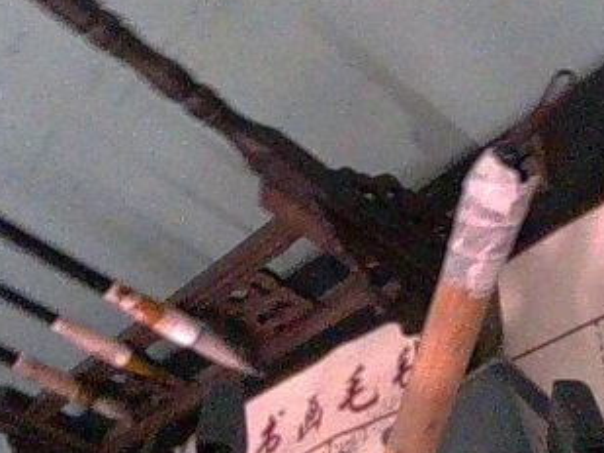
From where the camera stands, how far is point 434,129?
42.5 cm

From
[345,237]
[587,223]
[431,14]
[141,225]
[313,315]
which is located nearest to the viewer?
[345,237]

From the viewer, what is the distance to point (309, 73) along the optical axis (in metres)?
0.406

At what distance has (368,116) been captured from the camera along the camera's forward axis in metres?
0.423

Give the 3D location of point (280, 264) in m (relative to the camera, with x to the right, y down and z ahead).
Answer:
(-0.013, 0.023, 0.486)

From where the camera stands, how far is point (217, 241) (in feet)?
1.694

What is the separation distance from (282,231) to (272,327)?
69 mm

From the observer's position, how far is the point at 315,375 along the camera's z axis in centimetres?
42.5

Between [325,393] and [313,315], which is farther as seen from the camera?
[325,393]

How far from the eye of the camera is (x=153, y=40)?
402mm

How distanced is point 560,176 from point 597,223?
0.152ft

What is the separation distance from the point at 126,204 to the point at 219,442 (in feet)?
1.193

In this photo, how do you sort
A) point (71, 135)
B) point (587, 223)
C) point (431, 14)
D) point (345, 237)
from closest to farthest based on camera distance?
point (345, 237) → point (587, 223) → point (431, 14) → point (71, 135)

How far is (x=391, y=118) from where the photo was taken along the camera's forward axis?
16.64 inches

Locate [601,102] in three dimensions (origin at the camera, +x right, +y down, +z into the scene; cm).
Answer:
(14.6, -6.0, 36.1)

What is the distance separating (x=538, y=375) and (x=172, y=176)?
26.0cm

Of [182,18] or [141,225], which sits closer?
[182,18]

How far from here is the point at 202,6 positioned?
38.4cm

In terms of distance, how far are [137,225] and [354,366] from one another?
18.9 centimetres

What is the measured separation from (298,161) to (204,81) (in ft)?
0.496

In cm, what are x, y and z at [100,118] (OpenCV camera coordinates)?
(-11.5, -6.3, 44.8)

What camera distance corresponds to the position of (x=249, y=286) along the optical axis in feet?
1.114

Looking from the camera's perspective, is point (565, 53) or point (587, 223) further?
point (565, 53)
